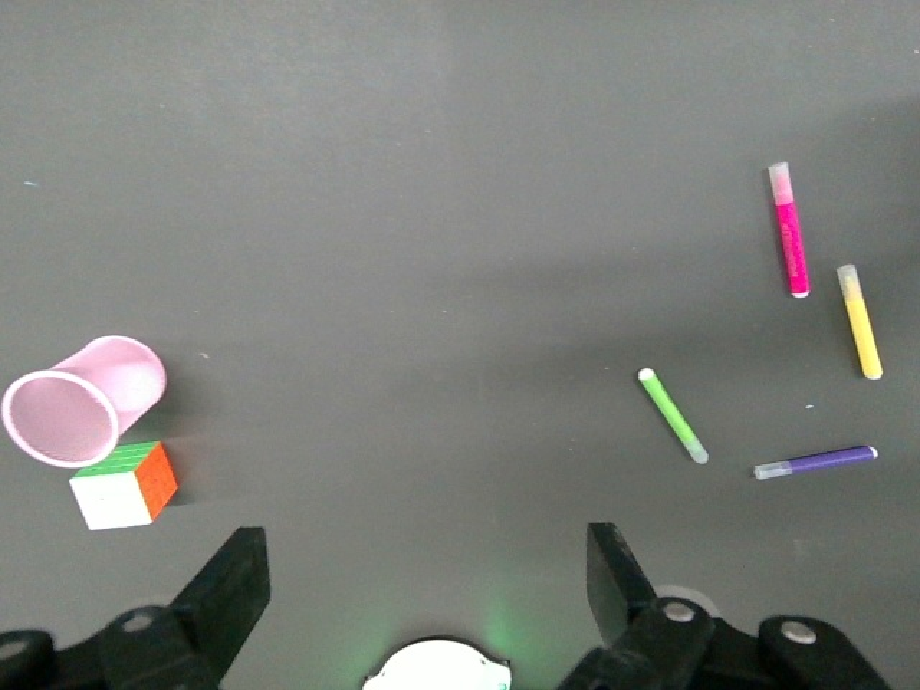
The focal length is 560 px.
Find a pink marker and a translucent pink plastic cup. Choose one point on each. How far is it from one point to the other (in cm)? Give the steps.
Pink marker: pixel (791, 233), depth: about 51.8 cm
Translucent pink plastic cup: pixel (68, 413), depth: about 48.7 cm
Gap in the image plane: about 67.7 cm
Depth gap = 51.8 - 48.7 = 3.1 cm
Straight-line distance = sqrt(gap in the image plane^2 + depth gap^2) = sqrt(67.7^2 + 3.1^2) = 67.8 cm
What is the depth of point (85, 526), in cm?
60.9
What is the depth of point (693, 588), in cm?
67.6
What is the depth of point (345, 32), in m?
0.449
